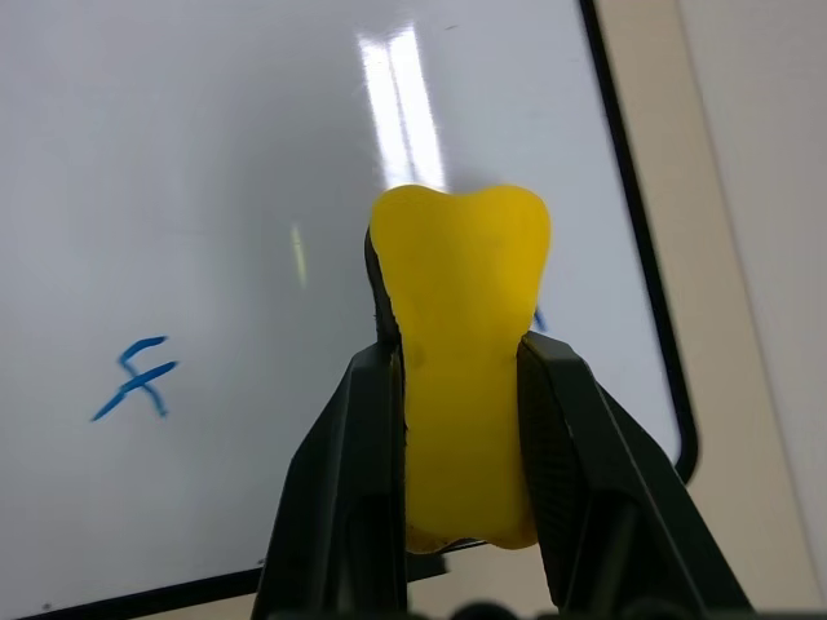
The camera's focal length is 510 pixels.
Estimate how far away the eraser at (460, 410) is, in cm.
9.0
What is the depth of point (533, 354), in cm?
8.6
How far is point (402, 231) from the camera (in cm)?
9.4
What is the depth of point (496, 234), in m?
0.09
